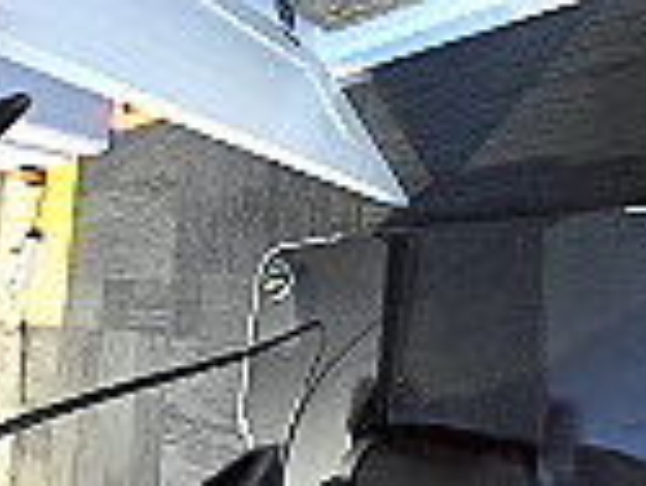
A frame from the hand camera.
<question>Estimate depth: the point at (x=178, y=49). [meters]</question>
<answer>0.525 meters</answer>
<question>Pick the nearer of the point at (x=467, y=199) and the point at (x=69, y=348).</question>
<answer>the point at (x=467, y=199)</answer>
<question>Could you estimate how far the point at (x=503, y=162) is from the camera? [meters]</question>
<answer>0.772 meters</answer>
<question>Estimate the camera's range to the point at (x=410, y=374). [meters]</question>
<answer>0.544 meters</answer>
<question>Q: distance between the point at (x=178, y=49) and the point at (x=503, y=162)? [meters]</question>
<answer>0.548 meters</answer>
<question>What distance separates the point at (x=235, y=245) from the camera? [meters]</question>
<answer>1.142 meters</answer>
